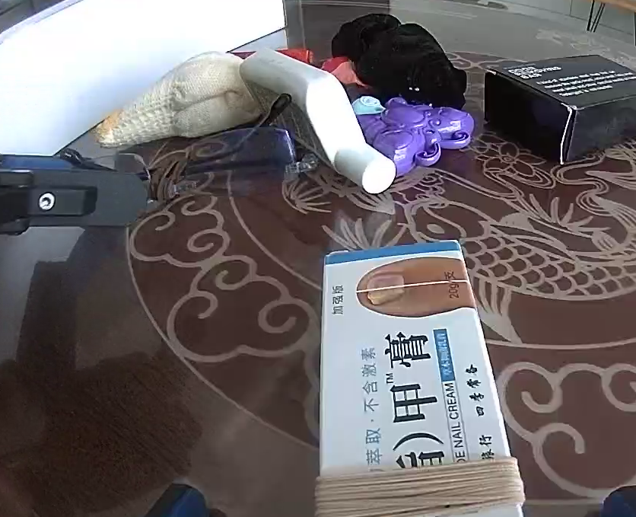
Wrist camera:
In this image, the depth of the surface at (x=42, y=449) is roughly 5.2 in.
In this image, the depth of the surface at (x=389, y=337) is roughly 4.5 in.
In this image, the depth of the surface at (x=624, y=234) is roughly 6.6 in.
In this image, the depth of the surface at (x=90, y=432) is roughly 5.3 in.
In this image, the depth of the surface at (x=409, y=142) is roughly 7.8 in.
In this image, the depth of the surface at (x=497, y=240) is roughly 6.7 in.
